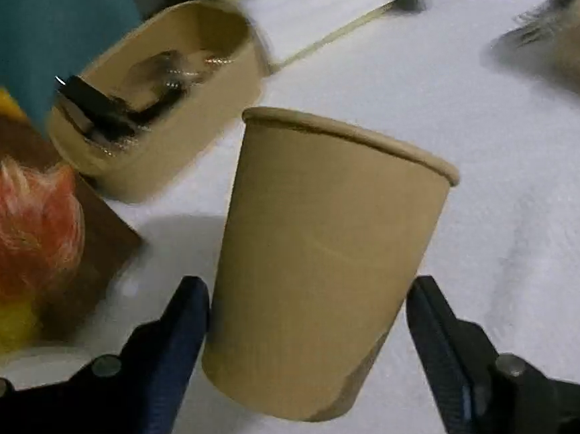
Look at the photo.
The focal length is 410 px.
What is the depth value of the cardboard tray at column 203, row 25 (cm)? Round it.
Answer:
32 centimetres from the camera.
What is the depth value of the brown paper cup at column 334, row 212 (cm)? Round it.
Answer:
10 centimetres from the camera.
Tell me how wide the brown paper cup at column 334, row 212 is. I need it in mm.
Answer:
roughly 52 millimetres
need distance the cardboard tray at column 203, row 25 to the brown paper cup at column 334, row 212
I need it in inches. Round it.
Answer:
It's about 11 inches.
